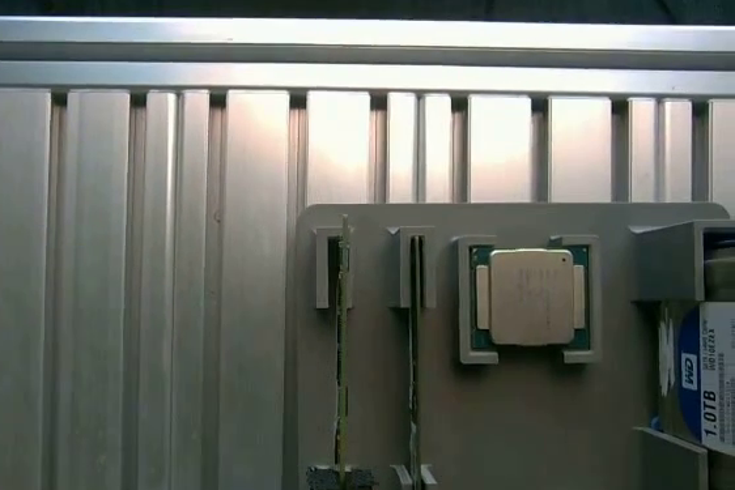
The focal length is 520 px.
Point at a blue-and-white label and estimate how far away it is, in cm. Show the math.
Location: (706, 332)
Edge pixels: (705, 303), (705, 444)
Span in the image = 444 − 303 = 141 px
Physical span ≈ 5.8 cm
Distance = focal length × physical span / span in the image = 520 × 5.8 / 141 = 21.4 cm
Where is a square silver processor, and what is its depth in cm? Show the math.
Location: (532, 280)
Edge pixels: (531, 250), (531, 345)
Span in the image = 345 − 250 = 95 px
Physical span ≈ 4.3 cm
Distance = focal length × physical span / span in the image = 520 × 4.3 / 95 = 23.5 cm
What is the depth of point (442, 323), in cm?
24.3
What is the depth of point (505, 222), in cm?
24.6
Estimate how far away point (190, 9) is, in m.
1.100
